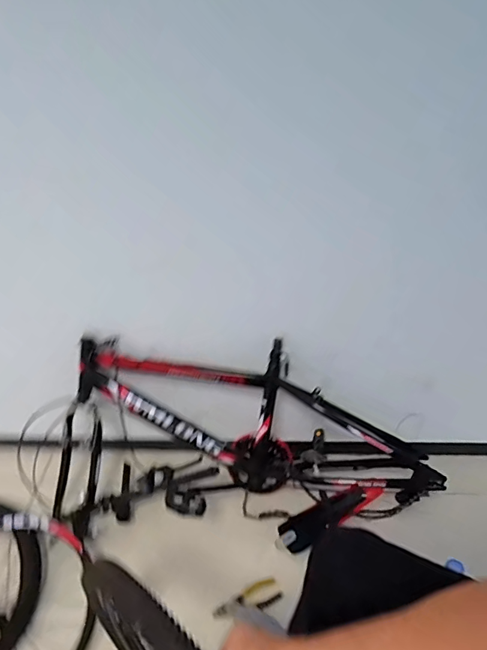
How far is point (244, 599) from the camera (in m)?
1.051
